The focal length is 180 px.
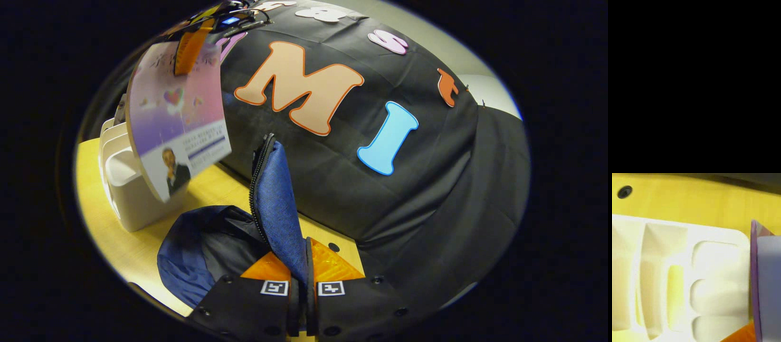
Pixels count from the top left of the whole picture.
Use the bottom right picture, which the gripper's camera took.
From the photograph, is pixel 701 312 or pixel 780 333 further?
pixel 701 312

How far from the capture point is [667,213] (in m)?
0.490

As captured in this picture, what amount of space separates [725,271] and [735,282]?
0.075 ft

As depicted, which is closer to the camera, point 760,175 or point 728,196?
point 760,175

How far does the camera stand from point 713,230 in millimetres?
286

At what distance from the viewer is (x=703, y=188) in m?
0.505

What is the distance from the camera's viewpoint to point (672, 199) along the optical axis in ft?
1.635

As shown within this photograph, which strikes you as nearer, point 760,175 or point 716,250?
point 716,250

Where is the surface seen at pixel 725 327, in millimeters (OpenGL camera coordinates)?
(35, -125, -269)

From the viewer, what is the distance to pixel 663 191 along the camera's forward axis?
0.503 m

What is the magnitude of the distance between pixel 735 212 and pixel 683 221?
0.153 meters

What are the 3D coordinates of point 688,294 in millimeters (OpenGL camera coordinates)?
(-16, -61, -271)

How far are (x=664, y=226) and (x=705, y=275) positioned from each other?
12.5 cm

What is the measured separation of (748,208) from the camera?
1.622 ft

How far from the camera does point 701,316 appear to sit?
10.71 inches

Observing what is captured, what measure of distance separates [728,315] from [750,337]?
172 mm

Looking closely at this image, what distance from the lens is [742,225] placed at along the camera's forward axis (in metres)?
0.485
